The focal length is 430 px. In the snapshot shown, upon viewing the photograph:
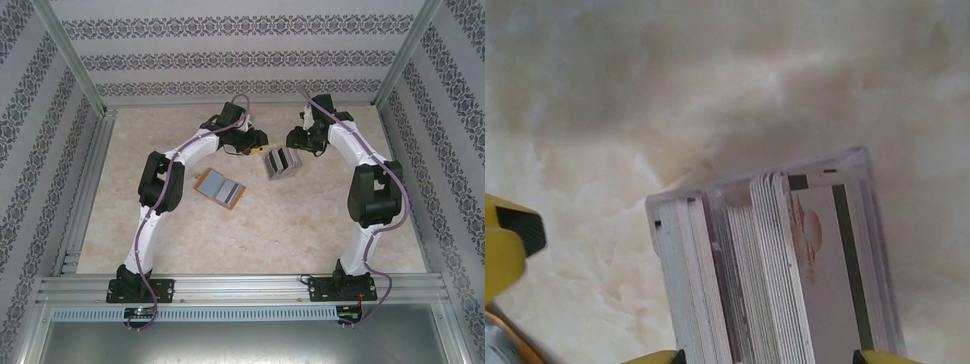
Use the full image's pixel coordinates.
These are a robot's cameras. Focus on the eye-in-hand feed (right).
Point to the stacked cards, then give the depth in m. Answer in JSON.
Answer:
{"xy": [800, 303], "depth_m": 0.120}

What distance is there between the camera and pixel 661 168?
240 millimetres

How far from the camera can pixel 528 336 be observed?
289mm

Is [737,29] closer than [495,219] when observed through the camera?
No

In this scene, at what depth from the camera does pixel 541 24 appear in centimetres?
27.7

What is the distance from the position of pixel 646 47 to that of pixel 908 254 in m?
0.173

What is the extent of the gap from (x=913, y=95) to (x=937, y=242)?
65mm

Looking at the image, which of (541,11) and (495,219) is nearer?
(495,219)

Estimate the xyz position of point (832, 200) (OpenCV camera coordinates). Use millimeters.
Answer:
(35, 6, 140)

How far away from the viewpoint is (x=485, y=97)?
301mm

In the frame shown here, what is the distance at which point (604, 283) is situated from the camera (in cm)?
26.0

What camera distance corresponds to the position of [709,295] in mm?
164

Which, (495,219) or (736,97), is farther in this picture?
(736,97)

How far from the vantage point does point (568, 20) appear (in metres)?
0.267

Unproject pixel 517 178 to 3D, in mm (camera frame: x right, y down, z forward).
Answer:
(-135, -2, 290)

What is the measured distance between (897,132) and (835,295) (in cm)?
8.9

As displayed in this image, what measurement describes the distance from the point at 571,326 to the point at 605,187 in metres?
0.093

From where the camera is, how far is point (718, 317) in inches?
6.39
